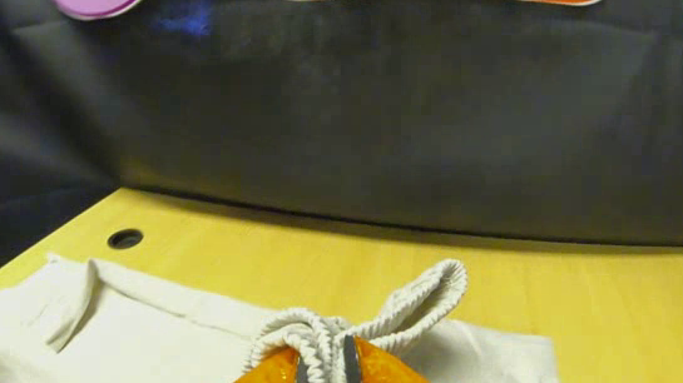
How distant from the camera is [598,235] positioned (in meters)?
0.465

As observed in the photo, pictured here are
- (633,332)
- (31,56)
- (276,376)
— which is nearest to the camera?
(276,376)

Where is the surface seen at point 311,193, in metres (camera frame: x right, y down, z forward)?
(-0.039, 0.003, 0.528)

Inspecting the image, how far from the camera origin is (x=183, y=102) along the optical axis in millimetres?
463

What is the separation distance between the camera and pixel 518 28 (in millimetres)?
354

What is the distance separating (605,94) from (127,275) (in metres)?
0.592

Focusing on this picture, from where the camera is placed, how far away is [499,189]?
46.3 cm

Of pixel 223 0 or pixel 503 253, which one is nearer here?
pixel 223 0

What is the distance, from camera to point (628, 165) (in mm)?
399

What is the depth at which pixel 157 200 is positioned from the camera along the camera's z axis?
61.8 centimetres

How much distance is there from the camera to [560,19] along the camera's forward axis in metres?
0.338

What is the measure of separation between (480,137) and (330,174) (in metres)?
0.189

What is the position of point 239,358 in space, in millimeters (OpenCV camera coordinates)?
(-93, 180, 343)

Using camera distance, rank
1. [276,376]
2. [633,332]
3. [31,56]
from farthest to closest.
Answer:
[31,56], [633,332], [276,376]

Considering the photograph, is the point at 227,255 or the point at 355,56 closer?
the point at 355,56

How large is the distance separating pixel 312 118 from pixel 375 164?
0.097 meters

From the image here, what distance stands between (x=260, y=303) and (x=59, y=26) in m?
0.475

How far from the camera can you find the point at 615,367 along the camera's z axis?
0.302m

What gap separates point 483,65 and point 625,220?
306 mm

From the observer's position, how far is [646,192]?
0.408 meters

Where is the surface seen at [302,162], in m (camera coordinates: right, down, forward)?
(-0.048, -0.041, 0.497)

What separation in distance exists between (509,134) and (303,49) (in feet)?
0.816

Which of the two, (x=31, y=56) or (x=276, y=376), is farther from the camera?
(x=31, y=56)
